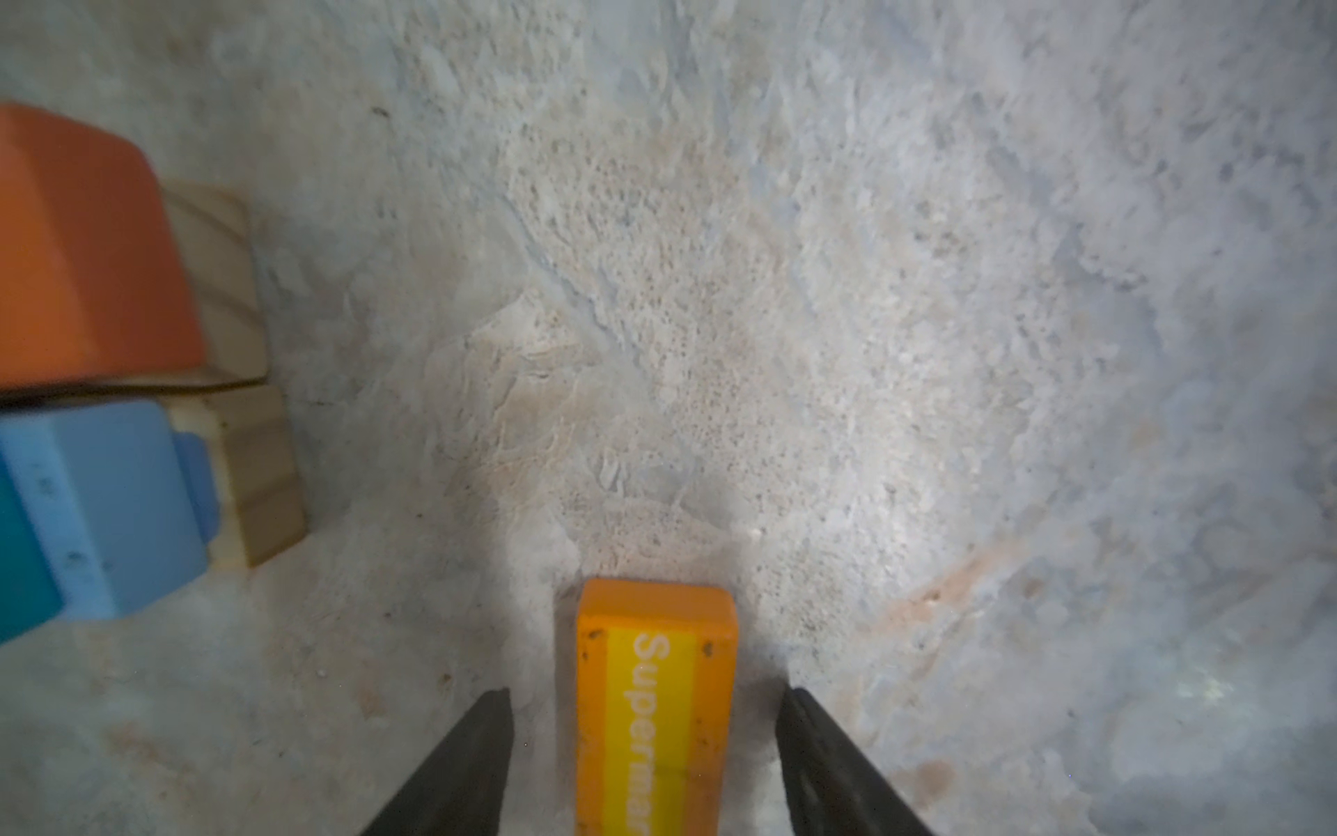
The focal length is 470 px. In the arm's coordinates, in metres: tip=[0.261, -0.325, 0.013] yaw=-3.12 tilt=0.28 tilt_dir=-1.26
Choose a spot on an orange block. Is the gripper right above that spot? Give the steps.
Orange block: at (657, 639)
Where the gripper would land: (643, 716)
Error right in the picture ~ 0.003 m
Error up in the picture ~ 0.023 m
Picture right, in the arm's axes = (cos(yaw), sin(yaw)) = (cos(-3.12), sin(-3.12)) = (-1.000, -0.022)
Picture up, in the arm's axes = (-sin(yaw), cos(yaw)) = (0.022, -1.000)
Move = error right * picture right + error up * picture up = 0.003 * (-1.000, -0.022) + 0.023 * (0.022, -1.000) = (-0.002, -0.023) m
New position = tip + move = (0.261, -0.325) + (-0.002, -0.023) = (0.259, -0.348) m
Distance to move = sqrt((-0.002)**2 + (-0.023)**2) = 0.023 m
Lined up (within 0.02 m)? 0.023 >= 0.02, so no
